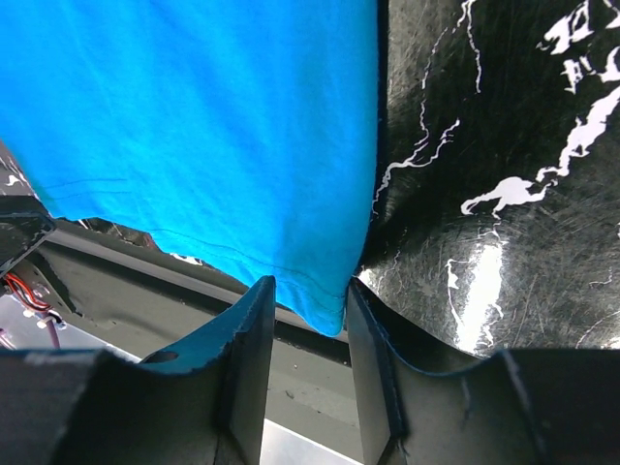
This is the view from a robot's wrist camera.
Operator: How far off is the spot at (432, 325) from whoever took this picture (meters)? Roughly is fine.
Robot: I'd say 0.16 m.
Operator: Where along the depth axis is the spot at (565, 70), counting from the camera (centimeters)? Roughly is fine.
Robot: Estimated at 8 cm.
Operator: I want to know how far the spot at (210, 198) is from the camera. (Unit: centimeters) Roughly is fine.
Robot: Roughly 15 cm from the viewpoint.
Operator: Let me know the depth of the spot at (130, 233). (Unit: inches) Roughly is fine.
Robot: Roughly 9 in.
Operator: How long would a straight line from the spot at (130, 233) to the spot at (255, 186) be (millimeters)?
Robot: Looks like 123 mm.
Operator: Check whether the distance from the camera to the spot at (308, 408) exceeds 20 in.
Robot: no
